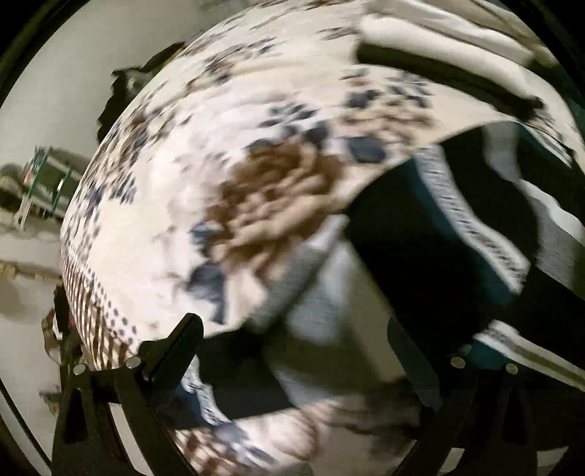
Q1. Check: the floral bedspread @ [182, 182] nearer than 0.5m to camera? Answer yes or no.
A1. Yes

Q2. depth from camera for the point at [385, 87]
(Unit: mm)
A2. 229mm

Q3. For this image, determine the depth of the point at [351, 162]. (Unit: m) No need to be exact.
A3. 0.21m

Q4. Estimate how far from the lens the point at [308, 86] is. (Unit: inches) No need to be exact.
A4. 10in

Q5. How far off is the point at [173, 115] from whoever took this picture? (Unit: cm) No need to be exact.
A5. 32cm

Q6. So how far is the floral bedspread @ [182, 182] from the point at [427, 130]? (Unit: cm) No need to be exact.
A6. 31cm

